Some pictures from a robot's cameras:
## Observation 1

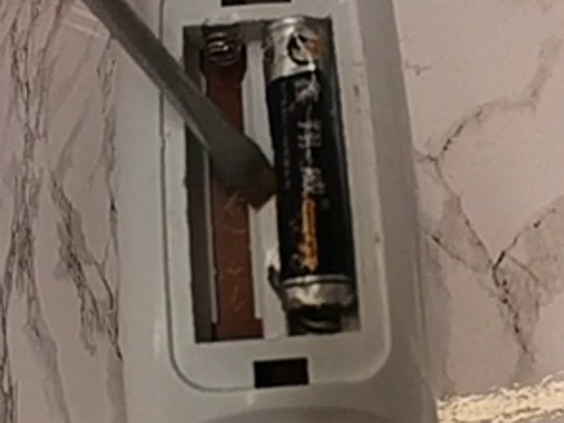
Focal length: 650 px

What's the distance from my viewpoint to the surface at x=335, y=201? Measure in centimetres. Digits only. 8.4
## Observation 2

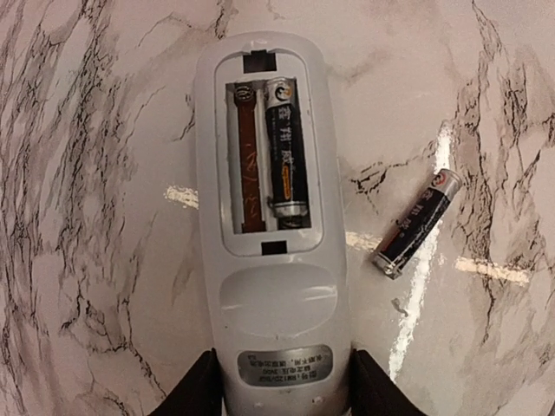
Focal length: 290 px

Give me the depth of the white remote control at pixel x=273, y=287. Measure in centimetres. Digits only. 7.7
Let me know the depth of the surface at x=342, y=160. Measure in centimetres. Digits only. 10.1
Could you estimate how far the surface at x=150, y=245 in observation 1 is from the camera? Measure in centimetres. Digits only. 8.4
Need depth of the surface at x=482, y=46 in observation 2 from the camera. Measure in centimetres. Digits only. 9.7
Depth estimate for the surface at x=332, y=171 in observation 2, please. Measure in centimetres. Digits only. 8.3
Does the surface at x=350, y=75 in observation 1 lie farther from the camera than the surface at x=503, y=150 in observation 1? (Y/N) N.
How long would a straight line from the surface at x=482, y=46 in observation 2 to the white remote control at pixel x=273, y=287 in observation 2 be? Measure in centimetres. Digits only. 13.5
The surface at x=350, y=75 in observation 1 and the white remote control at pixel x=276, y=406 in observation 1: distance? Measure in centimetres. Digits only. 4.6
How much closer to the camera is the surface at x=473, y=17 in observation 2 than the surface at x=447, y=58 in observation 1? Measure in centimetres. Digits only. 11.1
